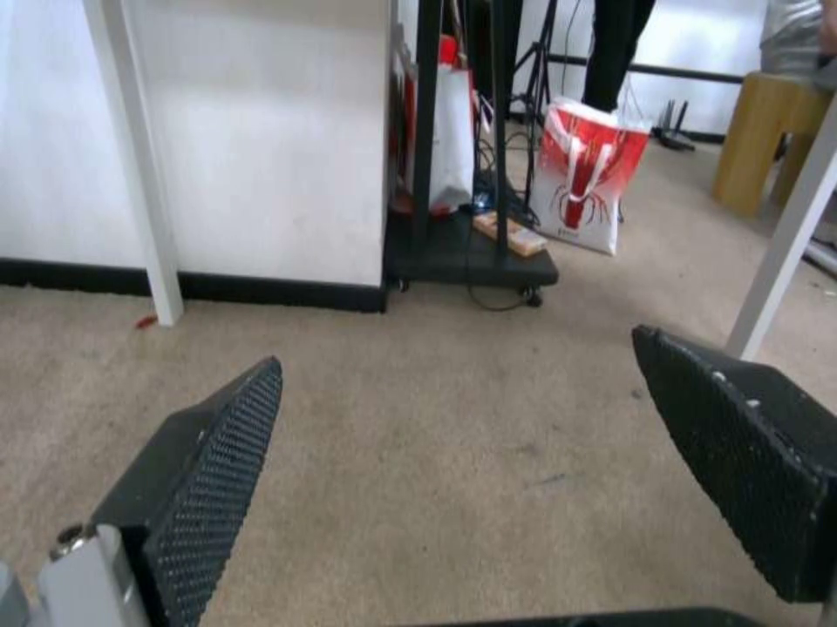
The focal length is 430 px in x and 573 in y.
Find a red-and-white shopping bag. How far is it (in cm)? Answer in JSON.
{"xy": [591, 151], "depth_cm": 119.5}
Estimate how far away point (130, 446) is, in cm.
61.5
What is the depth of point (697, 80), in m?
2.54
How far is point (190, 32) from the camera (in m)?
0.71
